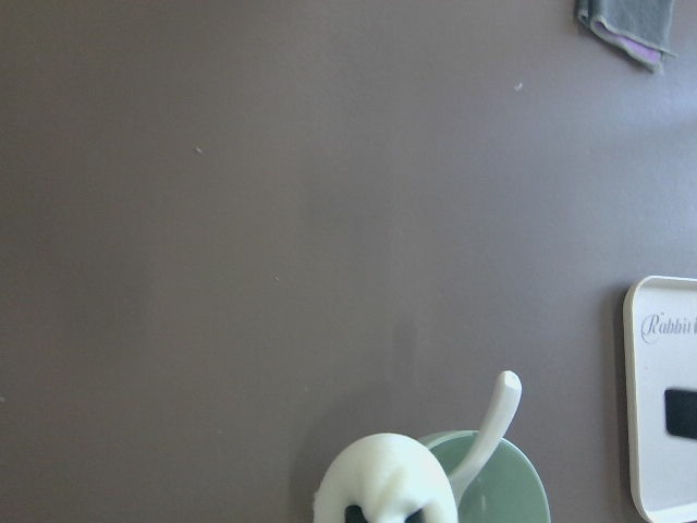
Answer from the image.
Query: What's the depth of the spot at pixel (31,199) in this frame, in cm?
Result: 26.5cm
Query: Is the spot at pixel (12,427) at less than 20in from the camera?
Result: yes
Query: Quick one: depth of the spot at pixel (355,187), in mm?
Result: 349mm
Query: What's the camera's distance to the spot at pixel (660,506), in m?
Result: 0.440m
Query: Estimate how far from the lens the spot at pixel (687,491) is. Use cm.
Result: 45.6cm
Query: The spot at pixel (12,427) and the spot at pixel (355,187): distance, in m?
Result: 0.239m
